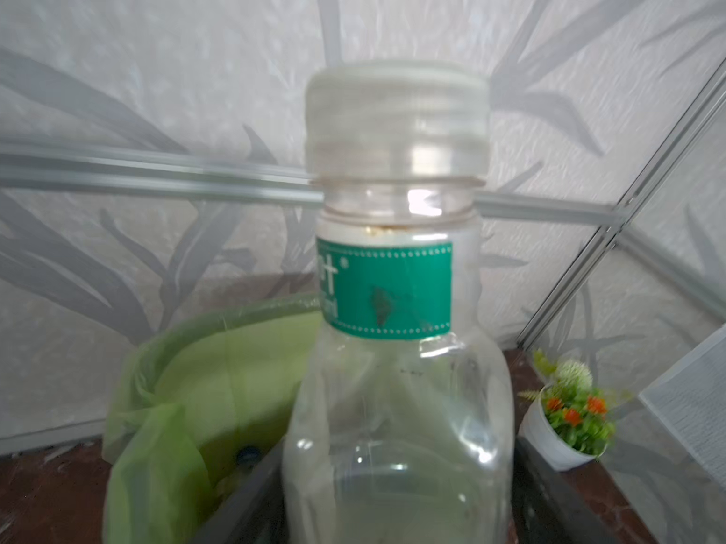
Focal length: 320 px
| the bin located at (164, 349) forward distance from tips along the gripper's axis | 0.141 m. |
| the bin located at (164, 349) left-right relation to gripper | Left. |
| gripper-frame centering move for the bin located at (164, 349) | 0.187 m to the left, 0.071 m down. |
